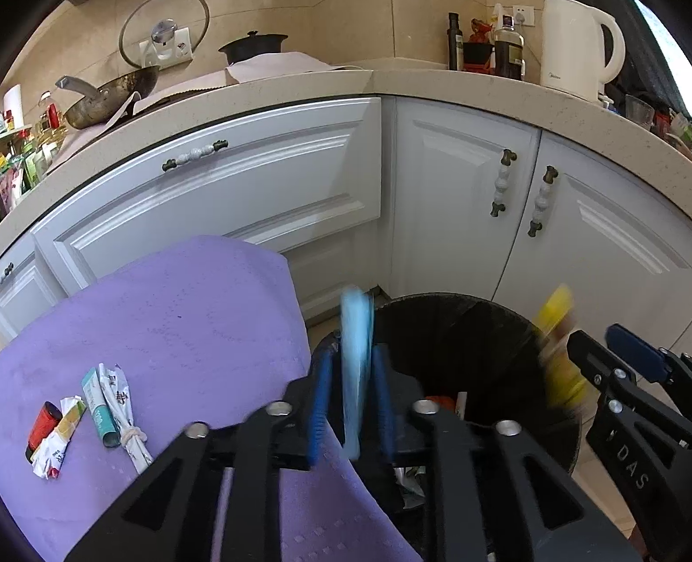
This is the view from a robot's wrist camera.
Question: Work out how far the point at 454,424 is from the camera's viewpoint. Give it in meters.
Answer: roughly 0.066 meters

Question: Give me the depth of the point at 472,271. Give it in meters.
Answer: roughly 0.517 meters

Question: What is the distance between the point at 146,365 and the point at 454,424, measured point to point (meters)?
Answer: roughly 0.204 meters

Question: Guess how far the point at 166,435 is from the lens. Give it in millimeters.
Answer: roughly 118 millimeters

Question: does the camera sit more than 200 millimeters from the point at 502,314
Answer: yes

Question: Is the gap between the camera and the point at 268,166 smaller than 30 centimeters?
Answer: no

